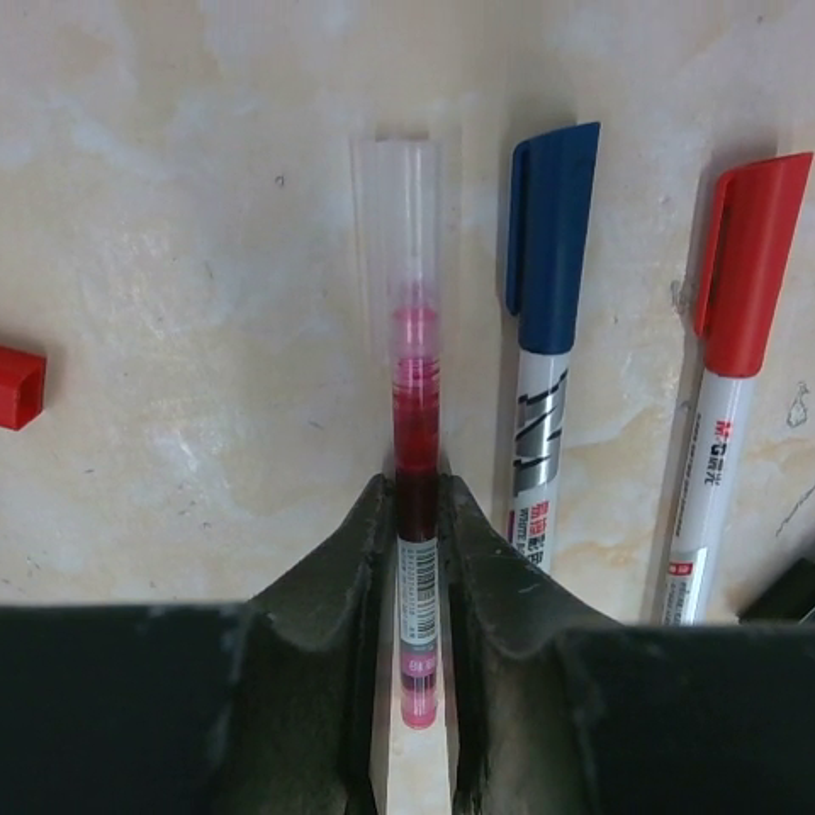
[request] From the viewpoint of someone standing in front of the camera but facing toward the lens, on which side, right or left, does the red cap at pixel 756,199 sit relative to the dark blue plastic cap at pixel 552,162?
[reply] left
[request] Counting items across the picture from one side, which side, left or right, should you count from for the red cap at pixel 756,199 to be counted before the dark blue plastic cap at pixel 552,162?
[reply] right
